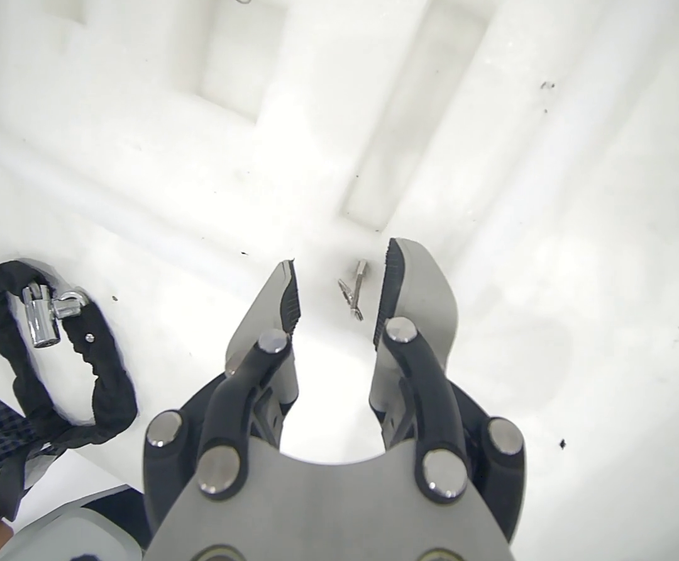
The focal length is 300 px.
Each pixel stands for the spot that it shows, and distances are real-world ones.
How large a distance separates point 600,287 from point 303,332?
17.7 cm

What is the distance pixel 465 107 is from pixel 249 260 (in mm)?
126

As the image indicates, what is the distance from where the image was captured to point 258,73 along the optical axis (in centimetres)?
12.2

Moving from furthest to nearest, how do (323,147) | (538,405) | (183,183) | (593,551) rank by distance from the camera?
(593,551), (538,405), (183,183), (323,147)

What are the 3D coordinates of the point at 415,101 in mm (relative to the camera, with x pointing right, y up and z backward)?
(30, 71, -112)

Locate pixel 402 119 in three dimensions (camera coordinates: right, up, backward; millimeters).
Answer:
(25, 66, -117)

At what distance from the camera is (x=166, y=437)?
0.228 ft

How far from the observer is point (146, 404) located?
0.29 metres

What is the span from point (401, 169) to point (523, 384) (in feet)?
0.52

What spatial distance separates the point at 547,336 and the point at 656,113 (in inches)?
4.82

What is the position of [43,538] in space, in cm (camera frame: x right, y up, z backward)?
(-40.3, -35.4, -37.4)

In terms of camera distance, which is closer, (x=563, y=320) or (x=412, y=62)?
(x=412, y=62)

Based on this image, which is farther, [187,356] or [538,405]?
[187,356]

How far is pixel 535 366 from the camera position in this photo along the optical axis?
18.0cm

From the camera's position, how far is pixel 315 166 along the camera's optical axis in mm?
132

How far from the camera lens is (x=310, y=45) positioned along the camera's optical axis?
0.11 m

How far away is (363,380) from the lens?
21.5cm

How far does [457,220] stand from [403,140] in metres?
0.04

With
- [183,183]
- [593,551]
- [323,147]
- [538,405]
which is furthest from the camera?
[593,551]

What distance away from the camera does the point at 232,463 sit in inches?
2.37

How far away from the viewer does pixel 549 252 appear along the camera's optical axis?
0.15m

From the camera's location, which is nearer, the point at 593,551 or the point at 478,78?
the point at 478,78

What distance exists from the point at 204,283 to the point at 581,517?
1.121 feet
